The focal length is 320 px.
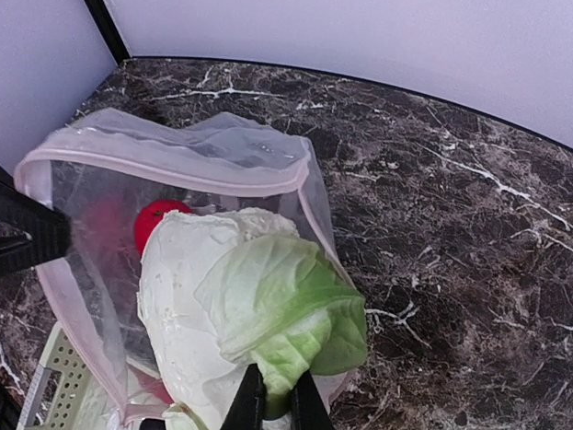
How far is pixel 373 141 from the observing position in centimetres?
43.9

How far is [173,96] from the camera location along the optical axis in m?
0.54

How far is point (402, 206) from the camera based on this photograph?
384 mm

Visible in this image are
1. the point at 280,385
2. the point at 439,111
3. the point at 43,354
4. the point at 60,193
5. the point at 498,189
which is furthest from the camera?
the point at 439,111

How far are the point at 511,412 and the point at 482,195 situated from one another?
0.28 m

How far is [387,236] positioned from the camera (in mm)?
367

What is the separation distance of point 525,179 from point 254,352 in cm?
49.5

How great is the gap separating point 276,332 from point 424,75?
541 mm

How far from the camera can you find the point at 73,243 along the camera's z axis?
0.351 ft

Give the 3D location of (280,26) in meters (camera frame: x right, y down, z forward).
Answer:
(-0.009, -0.340, 0.500)

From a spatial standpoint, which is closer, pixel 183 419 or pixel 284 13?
pixel 183 419

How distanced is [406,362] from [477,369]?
8.9 cm

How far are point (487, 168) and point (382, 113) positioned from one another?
0.604 feet

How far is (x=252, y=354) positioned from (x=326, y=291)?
0.03m

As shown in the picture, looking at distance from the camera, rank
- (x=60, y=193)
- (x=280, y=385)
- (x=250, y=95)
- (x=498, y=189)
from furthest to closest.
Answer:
(x=250, y=95), (x=498, y=189), (x=60, y=193), (x=280, y=385)

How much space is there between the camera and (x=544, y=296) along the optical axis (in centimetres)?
30.3

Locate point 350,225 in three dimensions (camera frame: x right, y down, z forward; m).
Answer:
(0.078, 0.012, 0.379)

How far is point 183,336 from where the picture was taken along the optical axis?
0.10 meters

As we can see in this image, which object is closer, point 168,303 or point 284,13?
point 168,303

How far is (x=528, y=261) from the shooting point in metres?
0.33

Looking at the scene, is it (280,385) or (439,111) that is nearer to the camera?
(280,385)

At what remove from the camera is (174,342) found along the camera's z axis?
3.95 inches

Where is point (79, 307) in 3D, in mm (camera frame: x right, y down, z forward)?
(-90, 41, 113)
